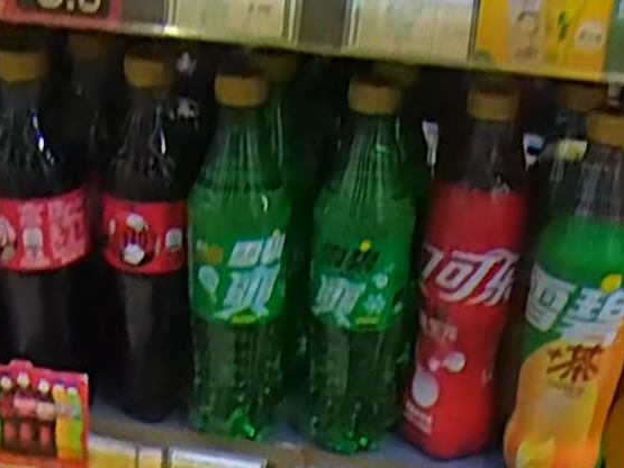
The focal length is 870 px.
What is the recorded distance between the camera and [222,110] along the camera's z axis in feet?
1.576

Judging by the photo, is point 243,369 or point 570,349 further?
point 243,369

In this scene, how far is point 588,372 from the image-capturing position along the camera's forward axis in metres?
0.490

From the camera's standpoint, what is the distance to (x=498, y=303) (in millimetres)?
524

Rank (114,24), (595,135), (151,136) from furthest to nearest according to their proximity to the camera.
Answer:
(151,136) > (595,135) > (114,24)

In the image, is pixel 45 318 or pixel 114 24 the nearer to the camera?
pixel 114 24

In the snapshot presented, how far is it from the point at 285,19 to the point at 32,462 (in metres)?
0.342

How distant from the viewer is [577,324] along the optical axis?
0.483 m

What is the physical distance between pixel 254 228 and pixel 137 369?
0.152 m

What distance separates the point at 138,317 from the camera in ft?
1.853

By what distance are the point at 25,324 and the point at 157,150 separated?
0.464ft

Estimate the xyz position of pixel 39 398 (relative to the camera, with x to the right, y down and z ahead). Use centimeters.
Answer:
(-17.3, 10.5, 56.2)

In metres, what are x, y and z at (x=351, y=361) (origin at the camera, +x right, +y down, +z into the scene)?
(0.025, 0.081, 0.547)

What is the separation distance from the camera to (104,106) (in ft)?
1.868

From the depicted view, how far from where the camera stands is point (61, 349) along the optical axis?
570 millimetres

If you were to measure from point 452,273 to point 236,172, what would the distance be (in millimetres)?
140

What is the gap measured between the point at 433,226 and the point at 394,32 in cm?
16.2

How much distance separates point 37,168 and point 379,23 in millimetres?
232

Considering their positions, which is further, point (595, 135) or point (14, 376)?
point (14, 376)

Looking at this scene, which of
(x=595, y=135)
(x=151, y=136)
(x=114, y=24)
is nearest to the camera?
(x=114, y=24)

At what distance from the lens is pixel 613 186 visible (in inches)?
19.01

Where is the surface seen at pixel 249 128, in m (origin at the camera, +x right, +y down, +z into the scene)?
(-0.036, -0.060, 0.498)

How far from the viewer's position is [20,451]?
578 millimetres
